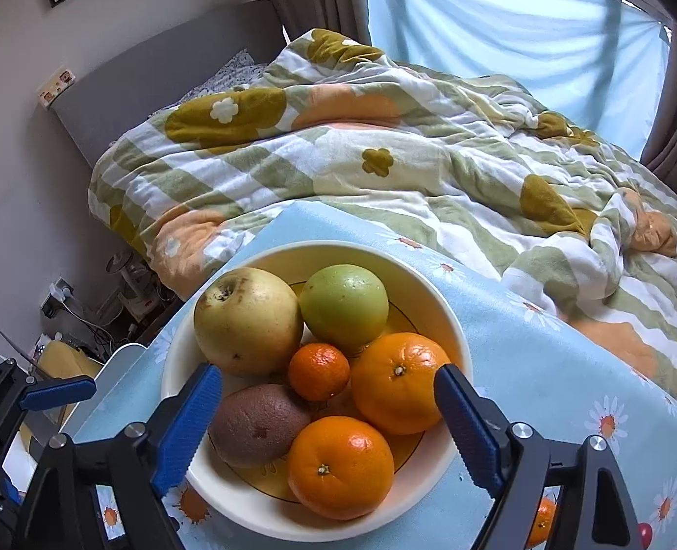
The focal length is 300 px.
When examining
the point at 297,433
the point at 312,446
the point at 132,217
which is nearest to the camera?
the point at 312,446

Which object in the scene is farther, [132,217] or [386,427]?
[132,217]

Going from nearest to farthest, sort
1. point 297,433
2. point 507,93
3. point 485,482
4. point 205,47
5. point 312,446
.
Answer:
point 485,482, point 312,446, point 297,433, point 507,93, point 205,47

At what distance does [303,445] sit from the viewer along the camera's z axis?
0.13 meters

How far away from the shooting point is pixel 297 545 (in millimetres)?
133

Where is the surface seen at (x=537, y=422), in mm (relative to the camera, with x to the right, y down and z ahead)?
(141, 101, 158)

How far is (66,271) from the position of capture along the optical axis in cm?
85.5

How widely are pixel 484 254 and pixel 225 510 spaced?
460mm

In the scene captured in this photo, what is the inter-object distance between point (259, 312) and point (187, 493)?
0.496 ft

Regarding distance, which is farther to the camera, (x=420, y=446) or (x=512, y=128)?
(x=512, y=128)

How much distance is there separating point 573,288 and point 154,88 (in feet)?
4.38

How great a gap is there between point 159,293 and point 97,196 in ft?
1.36

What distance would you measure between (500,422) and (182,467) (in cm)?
9.5

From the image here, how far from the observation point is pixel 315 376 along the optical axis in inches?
6.35

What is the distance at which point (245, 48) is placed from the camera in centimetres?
101.0

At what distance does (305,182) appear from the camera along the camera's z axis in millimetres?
596

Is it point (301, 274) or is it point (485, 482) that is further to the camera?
point (301, 274)

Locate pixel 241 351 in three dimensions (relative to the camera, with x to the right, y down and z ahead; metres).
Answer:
(-0.054, 0.043, 0.160)

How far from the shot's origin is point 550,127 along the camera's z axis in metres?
0.66

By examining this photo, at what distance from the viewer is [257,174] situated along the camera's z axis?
0.61 meters

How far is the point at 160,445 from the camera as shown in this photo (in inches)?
2.38

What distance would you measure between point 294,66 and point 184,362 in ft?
3.06

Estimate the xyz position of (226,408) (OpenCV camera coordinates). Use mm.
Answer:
(-65, 77, 154)
